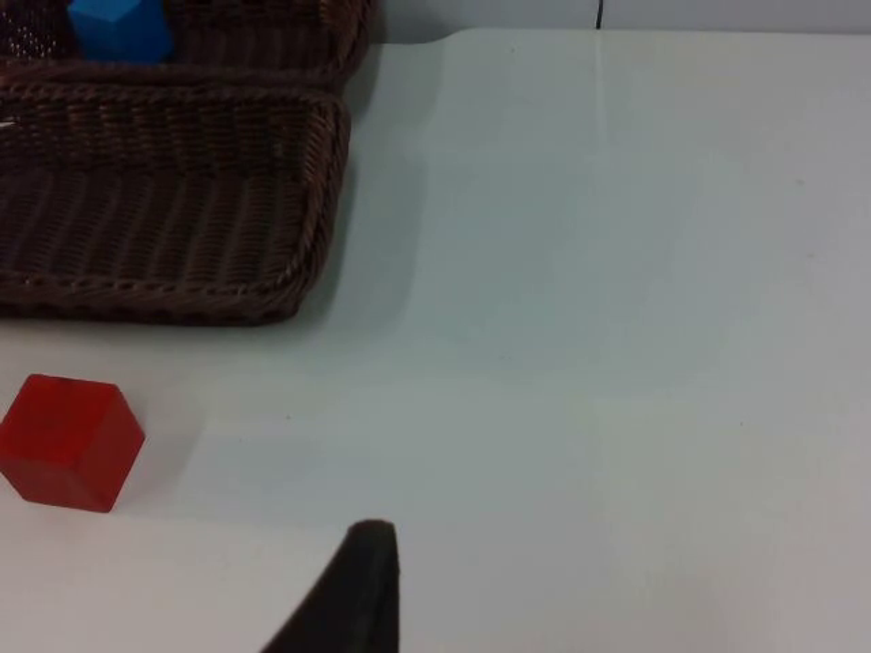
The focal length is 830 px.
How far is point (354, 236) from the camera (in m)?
0.56
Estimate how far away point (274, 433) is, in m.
0.46
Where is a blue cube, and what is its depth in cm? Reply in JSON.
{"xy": [116, 30], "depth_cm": 61.8}
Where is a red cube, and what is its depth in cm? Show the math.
Location: (71, 434)
Endpoints: (62, 505), (79, 381)
Size in pixels = √((79 − 62)² + (505 − 381)²) = 125 px
True size ≈ 6.4 cm
Depth = focal length × true size ÷ size in pixels = 830 × 6.4 ÷ 125 = 42.5 cm
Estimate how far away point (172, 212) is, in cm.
56.0
